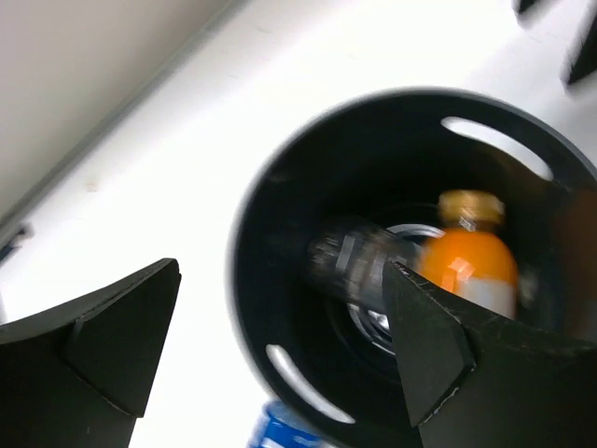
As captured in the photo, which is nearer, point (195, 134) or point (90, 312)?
point (90, 312)

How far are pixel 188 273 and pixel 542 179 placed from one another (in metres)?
0.43

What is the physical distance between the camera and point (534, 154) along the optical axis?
187 mm

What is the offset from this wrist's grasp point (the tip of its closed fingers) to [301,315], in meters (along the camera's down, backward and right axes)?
(0.047, -0.117, 0.013)

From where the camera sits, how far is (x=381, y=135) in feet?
0.76

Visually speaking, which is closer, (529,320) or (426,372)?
(426,372)

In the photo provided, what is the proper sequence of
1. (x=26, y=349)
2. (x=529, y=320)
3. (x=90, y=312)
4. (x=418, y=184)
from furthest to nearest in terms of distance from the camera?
(x=418, y=184)
(x=529, y=320)
(x=90, y=312)
(x=26, y=349)

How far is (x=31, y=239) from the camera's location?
63.9 centimetres

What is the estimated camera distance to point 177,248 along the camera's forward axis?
0.53m

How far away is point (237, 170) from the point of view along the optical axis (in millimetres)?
519

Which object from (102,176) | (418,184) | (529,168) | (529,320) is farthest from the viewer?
(102,176)

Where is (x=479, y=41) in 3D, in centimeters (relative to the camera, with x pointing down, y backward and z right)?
(-22.5, -43.9, 22.8)

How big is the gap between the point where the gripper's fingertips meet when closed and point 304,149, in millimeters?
98

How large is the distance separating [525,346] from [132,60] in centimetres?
68.4

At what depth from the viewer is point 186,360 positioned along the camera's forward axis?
18.95 inches

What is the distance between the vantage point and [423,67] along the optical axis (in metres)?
0.46

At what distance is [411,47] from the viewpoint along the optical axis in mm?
467

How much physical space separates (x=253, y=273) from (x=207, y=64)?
470 millimetres

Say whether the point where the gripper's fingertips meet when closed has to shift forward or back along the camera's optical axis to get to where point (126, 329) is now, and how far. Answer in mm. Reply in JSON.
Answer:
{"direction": "back", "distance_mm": 43}

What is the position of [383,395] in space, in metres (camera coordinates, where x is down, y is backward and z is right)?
(0.113, -0.245, 0.062)

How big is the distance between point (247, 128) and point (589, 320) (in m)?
0.45

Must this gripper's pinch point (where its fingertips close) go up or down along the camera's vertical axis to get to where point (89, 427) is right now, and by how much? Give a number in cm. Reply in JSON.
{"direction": "down", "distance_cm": 3.2}

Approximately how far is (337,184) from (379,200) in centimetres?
5.4

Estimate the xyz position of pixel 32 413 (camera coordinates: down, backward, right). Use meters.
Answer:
(0.036, -0.070, -0.050)

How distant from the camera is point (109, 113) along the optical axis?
0.64m

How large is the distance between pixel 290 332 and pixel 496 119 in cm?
17.3
